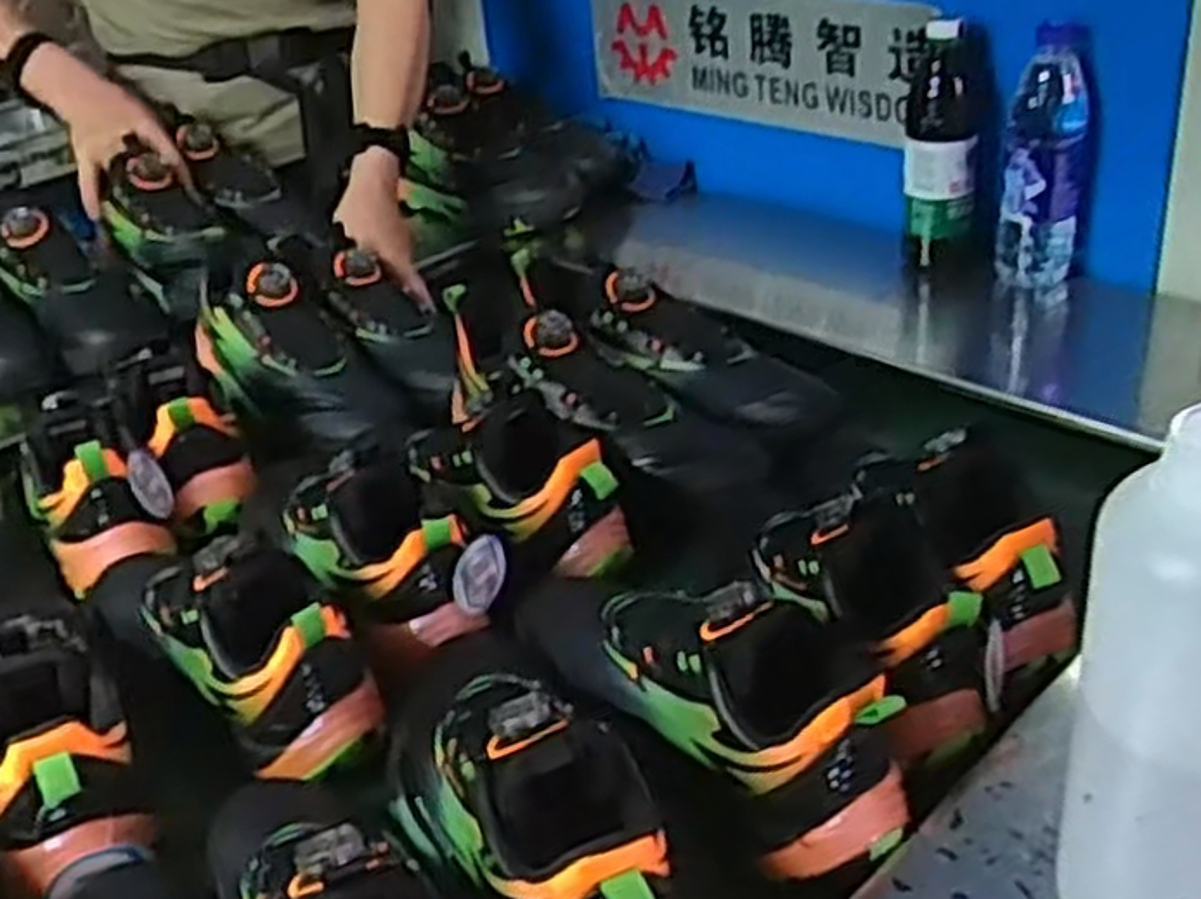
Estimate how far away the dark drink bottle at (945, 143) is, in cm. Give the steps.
Opposite edges: (931, 20), (931, 265)
Physical span parallel to the image plane ≈ 21.7 cm
Span in the image = 265 - 20 = 245 px
Focal length ≈ 1290 px
Depth = focal length · physical span / span in the image = 1290 · 21.7 / 245 = 114.3 cm
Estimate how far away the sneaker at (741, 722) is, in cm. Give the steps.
Opposite edges: (577, 579), (871, 863)
Physical span parallel to the image plane ≈ 22.5 cm
Span in the image = √((871 - 577)² + (863 - 579)²) = 409 px
Depth = focal length · physical span / span in the image = 1290 · 22.5 / 409 = 71.0 cm
